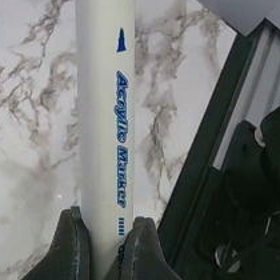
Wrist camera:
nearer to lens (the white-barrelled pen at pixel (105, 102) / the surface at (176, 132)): The white-barrelled pen at pixel (105, 102).
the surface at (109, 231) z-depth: 123 millimeters.
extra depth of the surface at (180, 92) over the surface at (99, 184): 492 millimeters.
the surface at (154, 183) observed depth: 525 millimeters.
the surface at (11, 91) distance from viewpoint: 492 millimeters.
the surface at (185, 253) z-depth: 500 millimeters.
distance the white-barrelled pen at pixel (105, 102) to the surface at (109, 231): 32 millimeters.
